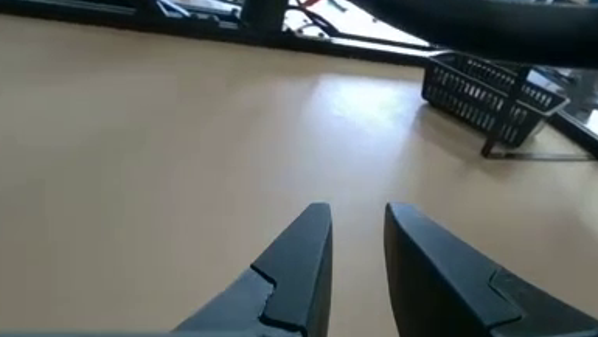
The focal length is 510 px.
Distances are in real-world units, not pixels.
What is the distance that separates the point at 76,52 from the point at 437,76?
1.248ft

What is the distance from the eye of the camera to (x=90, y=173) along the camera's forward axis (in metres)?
0.328

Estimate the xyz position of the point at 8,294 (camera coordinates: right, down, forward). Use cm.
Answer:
(-13.4, 5.8, 24.0)

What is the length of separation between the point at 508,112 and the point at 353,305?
0.310 meters

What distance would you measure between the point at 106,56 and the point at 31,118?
13.6 cm

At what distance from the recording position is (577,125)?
24.27 inches

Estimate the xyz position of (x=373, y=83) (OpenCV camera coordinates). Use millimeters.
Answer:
(91, -104, 606)

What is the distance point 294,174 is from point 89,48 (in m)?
0.245

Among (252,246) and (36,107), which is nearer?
(252,246)

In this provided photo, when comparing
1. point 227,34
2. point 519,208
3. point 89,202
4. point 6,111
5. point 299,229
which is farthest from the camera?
point 227,34

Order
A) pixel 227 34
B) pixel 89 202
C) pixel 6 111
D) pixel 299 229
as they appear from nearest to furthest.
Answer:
pixel 299 229 < pixel 89 202 < pixel 6 111 < pixel 227 34

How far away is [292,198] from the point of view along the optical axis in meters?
0.362

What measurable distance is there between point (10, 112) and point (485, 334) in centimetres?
38.2

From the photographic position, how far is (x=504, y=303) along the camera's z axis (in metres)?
0.064

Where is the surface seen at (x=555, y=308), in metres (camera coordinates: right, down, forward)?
(0.033, 0.018, 0.063)

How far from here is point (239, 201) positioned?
34.5 centimetres

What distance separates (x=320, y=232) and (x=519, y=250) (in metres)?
0.340

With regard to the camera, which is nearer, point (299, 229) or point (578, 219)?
point (299, 229)

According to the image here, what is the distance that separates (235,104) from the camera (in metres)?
0.462

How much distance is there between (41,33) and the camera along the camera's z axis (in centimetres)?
48.3

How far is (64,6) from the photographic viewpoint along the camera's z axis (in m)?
0.516

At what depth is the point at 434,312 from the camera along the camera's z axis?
0.078 meters

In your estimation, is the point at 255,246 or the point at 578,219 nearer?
the point at 255,246
